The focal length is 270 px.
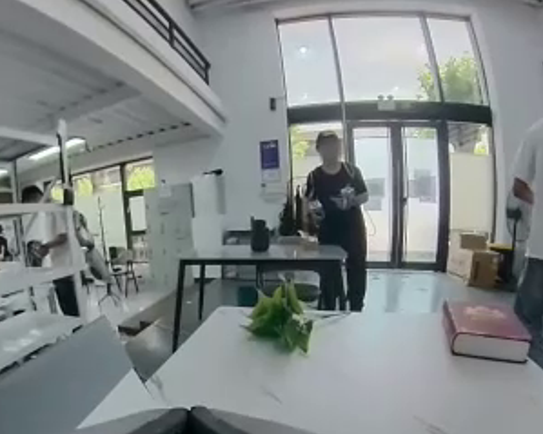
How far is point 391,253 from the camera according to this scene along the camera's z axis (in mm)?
4704

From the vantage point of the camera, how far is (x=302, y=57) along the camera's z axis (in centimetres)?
479.8

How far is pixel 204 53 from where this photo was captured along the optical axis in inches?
185.07

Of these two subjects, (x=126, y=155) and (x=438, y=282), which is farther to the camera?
(x=126, y=155)

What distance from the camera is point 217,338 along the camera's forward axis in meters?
0.54

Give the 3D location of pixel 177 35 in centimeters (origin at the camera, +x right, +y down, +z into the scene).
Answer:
(-123.4, -277.8, 370.2)

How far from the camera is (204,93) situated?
367.0 centimetres

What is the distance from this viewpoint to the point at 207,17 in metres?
4.68

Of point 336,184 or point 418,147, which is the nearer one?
point 336,184

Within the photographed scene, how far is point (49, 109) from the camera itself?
2766 millimetres

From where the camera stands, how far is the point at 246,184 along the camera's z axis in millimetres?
4652

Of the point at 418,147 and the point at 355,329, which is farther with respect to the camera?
the point at 418,147

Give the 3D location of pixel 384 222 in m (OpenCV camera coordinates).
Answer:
(1.895, 0.056, 4.734)

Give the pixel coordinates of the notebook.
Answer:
[48,376]

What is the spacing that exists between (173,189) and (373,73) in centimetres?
394.6

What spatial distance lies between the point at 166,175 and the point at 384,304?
401.6 cm

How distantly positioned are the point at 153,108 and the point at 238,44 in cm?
211.6

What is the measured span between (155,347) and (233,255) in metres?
1.01
